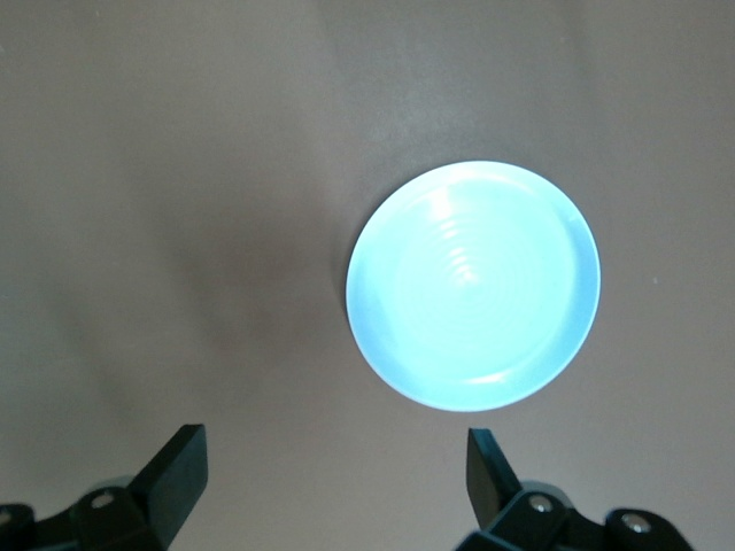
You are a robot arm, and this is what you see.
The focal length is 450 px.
Input: Lining up with the pale blue plate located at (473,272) — what's the left/right and up/down move for the gripper in centimetres? Leave out the unit. Count left and up as positive.
Output: -9.0, 4.3
Input: I'd like the distance from the camera to the pale blue plate. In centimetres, please. Leave out the unit.
Output: 33.2
